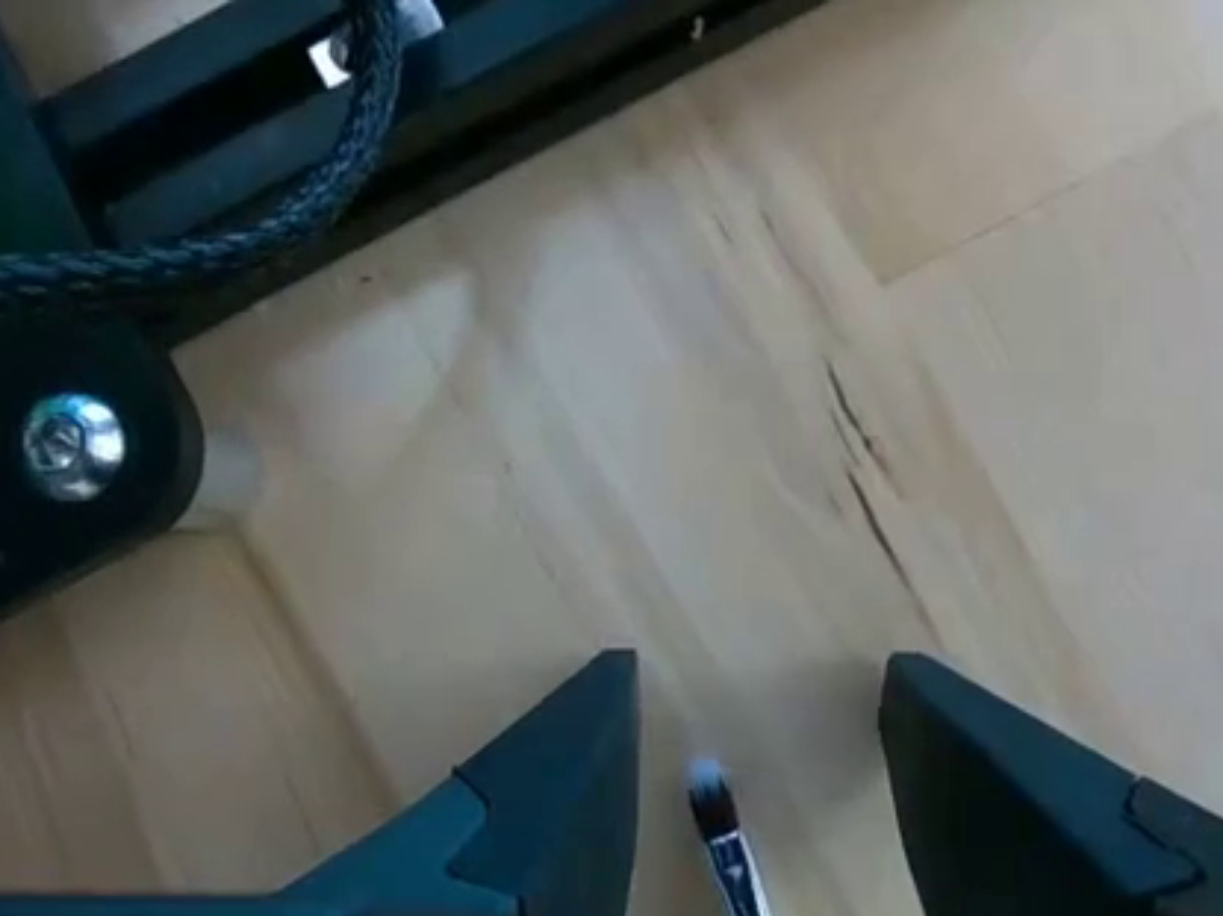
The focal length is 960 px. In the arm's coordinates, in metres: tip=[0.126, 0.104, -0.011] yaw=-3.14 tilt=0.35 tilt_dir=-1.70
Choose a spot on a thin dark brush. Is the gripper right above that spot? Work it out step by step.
Thin dark brush: pixel (714, 805)
Going straight down, the gripper lands at: (779, 703)
Offset right in the image ≈ -0.008 m
Offset up in the image ≈ -0.011 m
Image right, in the arm's axes = (cos(yaw), sin(yaw)) = (cos(-3.14), sin(-3.14)) = (-1.000, -0.002)
Image up, in the arm's axes = (-sin(yaw), cos(yaw)) = (0.002, -1.000)
Move = offset right · image right + offset up · image up = -0.008 · (-1.000, -0.002) + (-0.011) · (0.002, -1.000) = (0.008, 0.011) m
New position = tip + move = (0.126, 0.104) + (0.008, 0.011) = (0.134, 0.115) m
Distance to move = √(0.008² + 0.011²) = 0.014 m
Lined up (within 0.02 m)? 0.014 < 0.02, so yes
